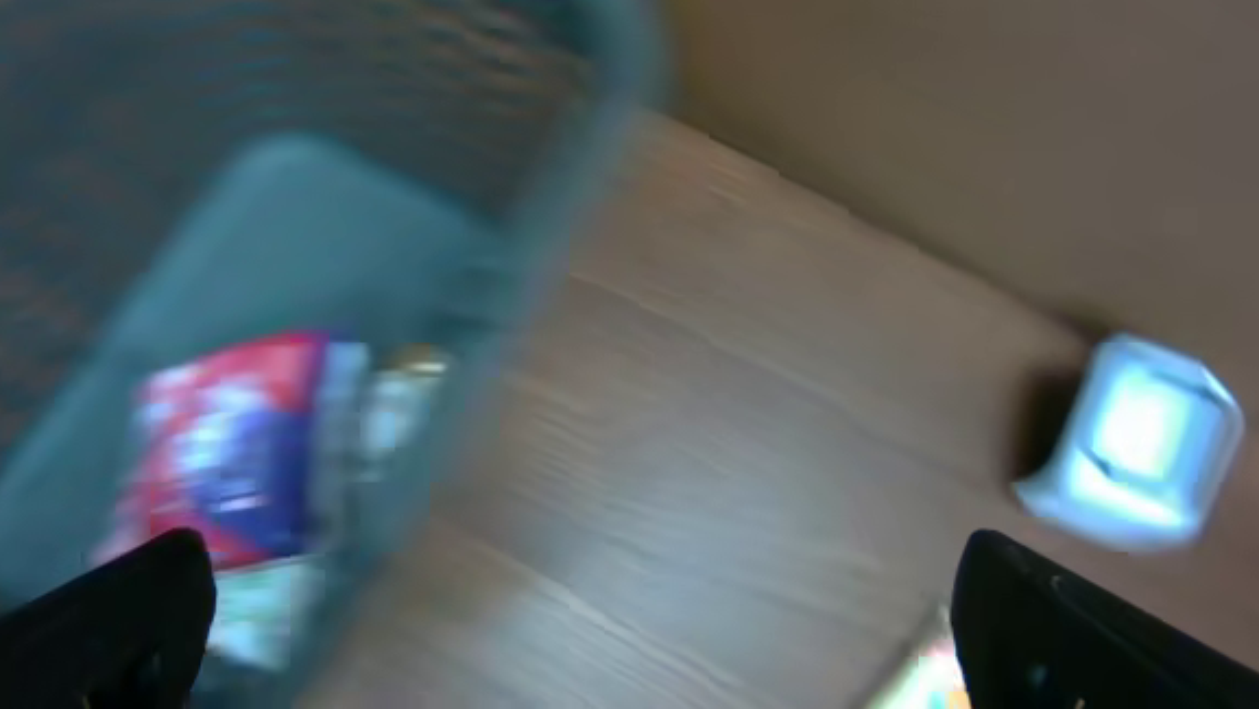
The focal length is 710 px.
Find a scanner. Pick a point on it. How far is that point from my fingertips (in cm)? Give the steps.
Where the fingertips would meet: pixel (566, 569), depth ≈ 9.5 cm
Scanner: pixel (1150, 437), depth ≈ 48.1 cm
Forward = object depth - fingertip depth = 48.1 - 9.5 = 38.6 cm
Right of the fingertips ≈ 39.7 cm
Down from the fingertips ≈ 4.7 cm
Straight-line distance = sqrt(forward^2 + right^2 + down^2) = sqrt(38.6^2 + 39.7^2 + 4.7^2) = 55.6 cm
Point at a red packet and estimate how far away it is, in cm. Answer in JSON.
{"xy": [221, 459], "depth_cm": 37.4}
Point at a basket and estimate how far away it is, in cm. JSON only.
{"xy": [199, 55], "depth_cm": 42.9}
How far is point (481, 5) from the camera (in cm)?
33.1
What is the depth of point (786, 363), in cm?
55.2
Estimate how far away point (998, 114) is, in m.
0.46
